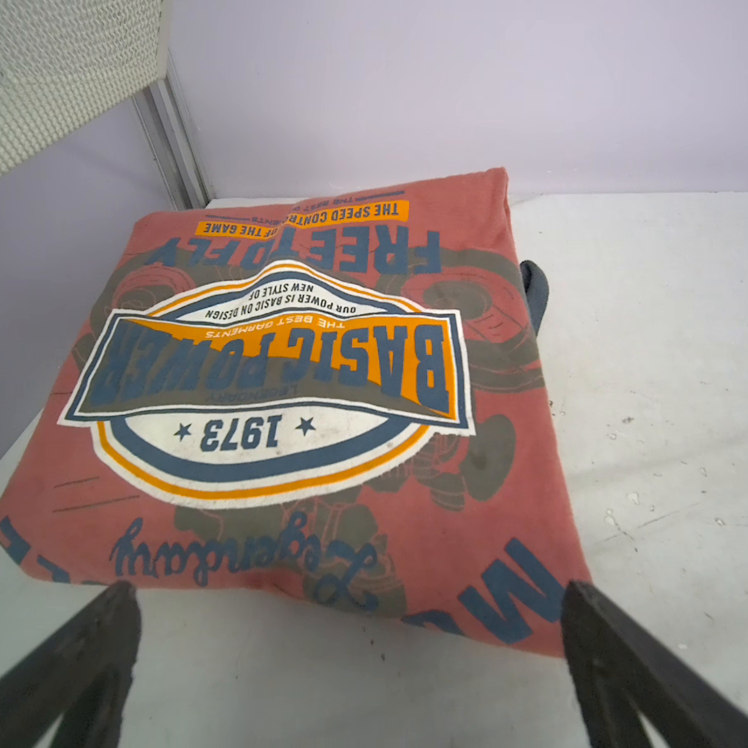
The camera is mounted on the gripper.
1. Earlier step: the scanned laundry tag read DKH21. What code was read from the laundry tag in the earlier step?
DKH21
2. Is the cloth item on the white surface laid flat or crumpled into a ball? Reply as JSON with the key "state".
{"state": "laid flat"}
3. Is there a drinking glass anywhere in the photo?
No, there is no drinking glass in view.
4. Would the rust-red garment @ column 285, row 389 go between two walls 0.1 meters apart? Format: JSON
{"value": false}
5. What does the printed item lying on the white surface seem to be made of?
Soft fabric
